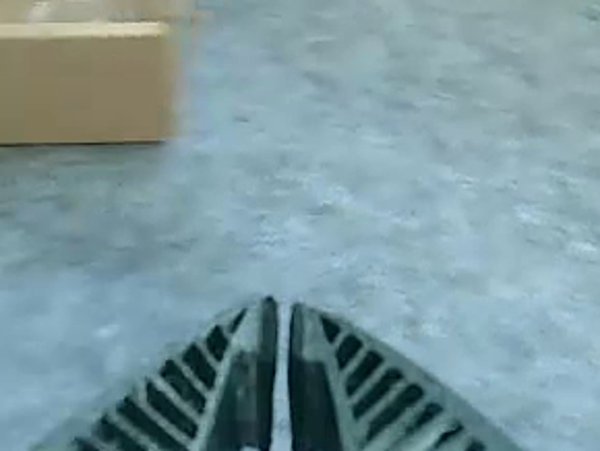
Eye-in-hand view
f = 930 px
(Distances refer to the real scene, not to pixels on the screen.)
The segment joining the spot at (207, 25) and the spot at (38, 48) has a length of 77 millimeters.
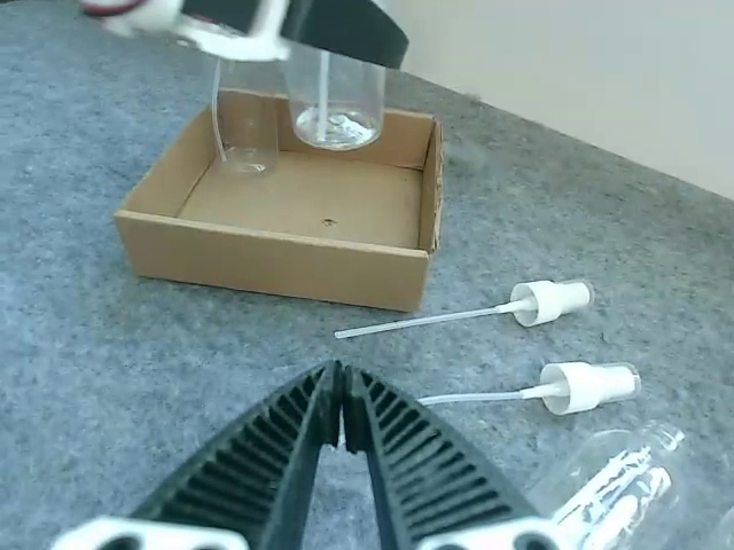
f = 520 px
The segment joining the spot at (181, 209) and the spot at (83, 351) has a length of 109 millimeters.
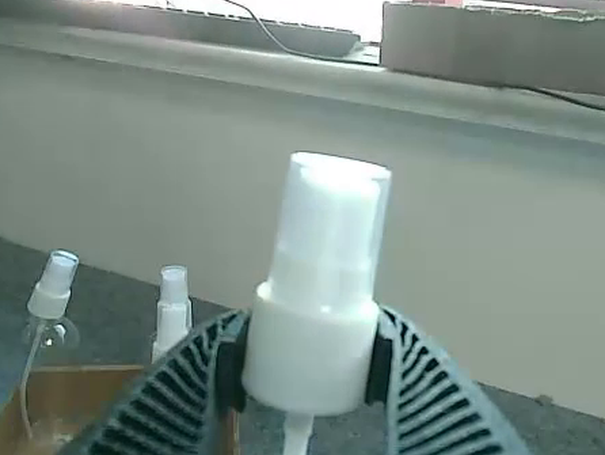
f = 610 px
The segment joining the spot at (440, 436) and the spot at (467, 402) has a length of 9 millimeters.
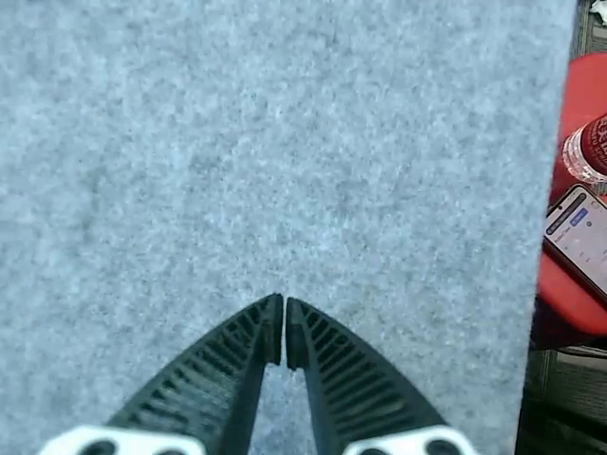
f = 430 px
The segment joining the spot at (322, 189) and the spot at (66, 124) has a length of 88 millimeters.
